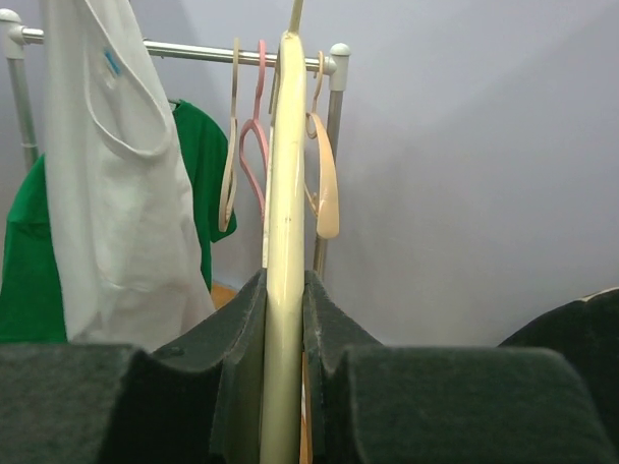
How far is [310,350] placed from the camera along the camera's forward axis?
0.261 feet

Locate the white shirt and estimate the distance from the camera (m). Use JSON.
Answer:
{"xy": [114, 189], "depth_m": 0.354}

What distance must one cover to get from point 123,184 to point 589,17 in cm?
66.0

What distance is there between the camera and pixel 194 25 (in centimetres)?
86.9

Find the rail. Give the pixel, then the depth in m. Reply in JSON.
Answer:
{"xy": [201, 52], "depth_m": 0.560}

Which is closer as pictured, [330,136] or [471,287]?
[330,136]

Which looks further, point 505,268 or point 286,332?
point 505,268

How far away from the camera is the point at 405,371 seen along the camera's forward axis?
0.108 ft

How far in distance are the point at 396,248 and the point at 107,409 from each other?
0.791m

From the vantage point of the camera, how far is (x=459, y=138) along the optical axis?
0.687 metres

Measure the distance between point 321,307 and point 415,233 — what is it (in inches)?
27.52

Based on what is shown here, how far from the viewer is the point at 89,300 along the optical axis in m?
0.374

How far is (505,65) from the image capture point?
625 mm

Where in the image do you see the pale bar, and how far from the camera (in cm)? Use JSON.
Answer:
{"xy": [285, 189], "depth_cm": 13.5}

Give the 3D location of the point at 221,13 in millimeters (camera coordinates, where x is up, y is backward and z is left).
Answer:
(465, -829, 188)

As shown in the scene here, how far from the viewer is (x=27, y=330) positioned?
482 mm

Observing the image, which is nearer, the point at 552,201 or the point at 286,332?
the point at 286,332

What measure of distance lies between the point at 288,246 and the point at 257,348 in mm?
39

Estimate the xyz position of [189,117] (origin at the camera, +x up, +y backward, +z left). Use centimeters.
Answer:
(19.5, -66.8, 20.4)

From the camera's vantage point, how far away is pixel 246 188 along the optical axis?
91.6cm
